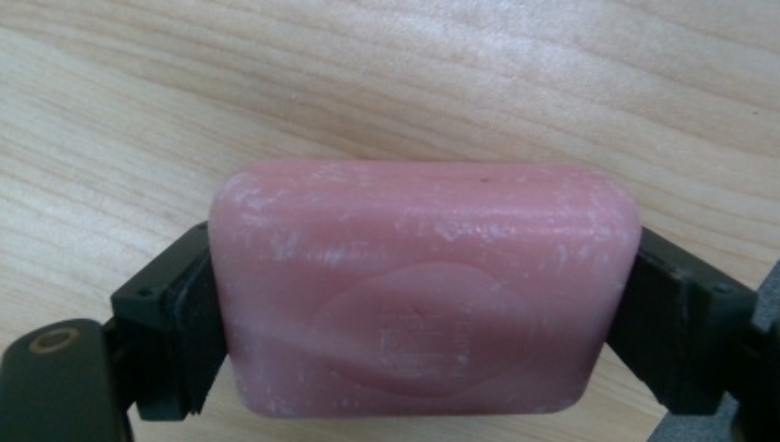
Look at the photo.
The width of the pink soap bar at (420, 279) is 4.9 cm.
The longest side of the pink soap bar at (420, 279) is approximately 7.2 cm.
